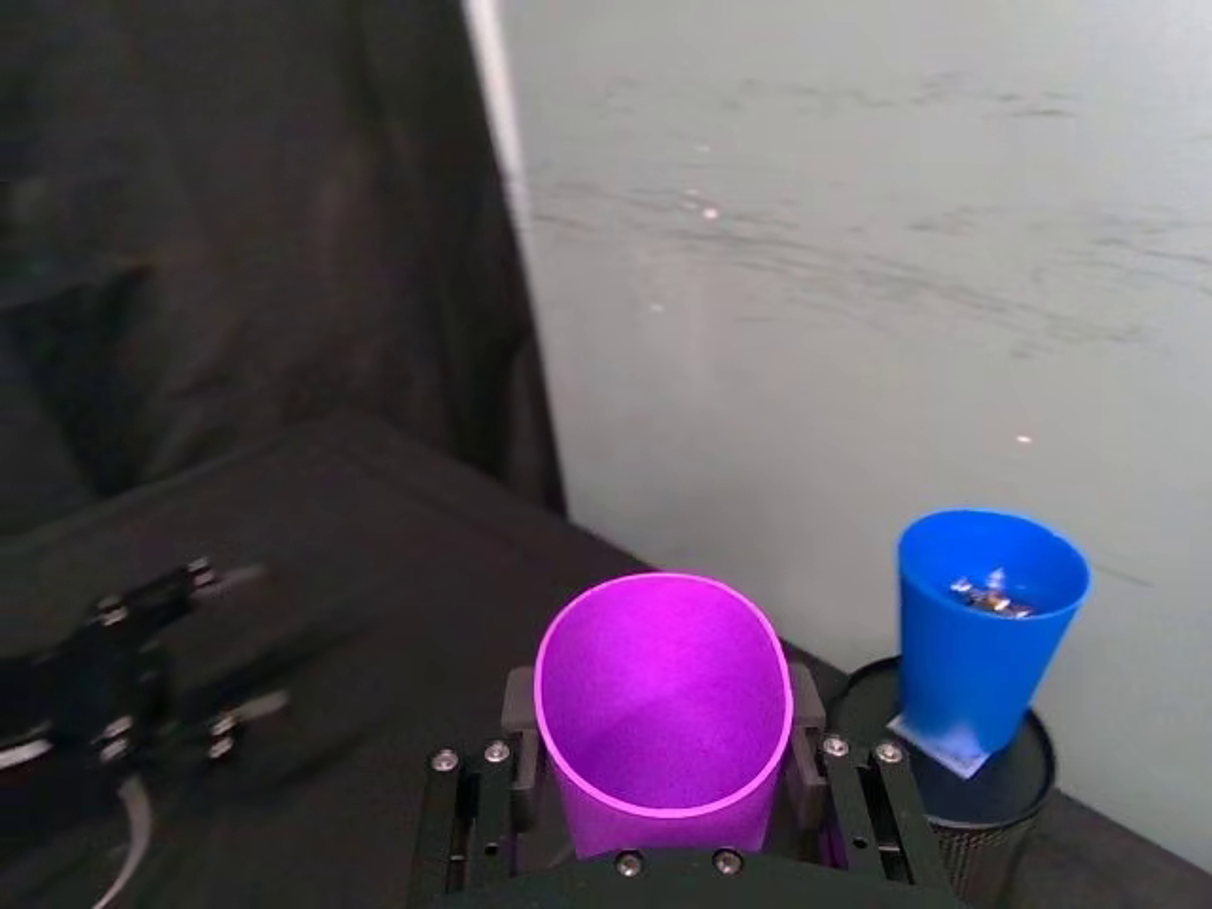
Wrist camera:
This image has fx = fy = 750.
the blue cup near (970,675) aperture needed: 5.4 cm
